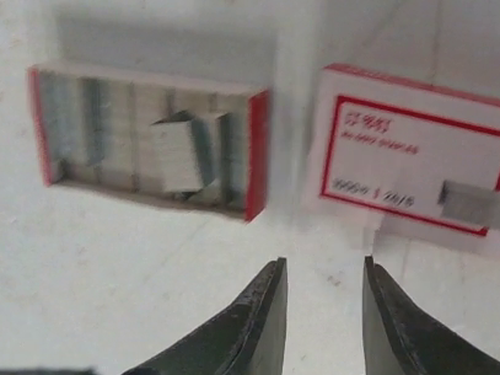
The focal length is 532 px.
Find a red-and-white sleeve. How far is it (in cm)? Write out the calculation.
Location: (461, 165)
Edges: (439, 243), (472, 93)
Size in pixels = sqrt((472 - 439)**2 + (243 - 93)**2) = 154 px
Real size ~ 3.7 cm
Distance = focal length * real size / size in pixels = 532 * 3.7 / 154 = 12.8 cm
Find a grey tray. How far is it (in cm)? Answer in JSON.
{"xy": [148, 140], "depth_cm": 15.1}
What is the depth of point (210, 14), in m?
0.141
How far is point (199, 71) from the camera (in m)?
0.148
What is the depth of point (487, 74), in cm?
13.0
